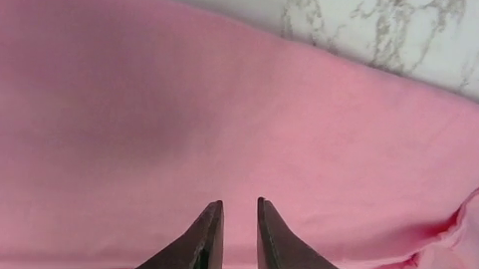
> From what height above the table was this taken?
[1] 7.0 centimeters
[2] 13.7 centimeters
2
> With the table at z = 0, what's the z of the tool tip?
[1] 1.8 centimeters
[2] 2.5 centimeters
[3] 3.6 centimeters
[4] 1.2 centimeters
3
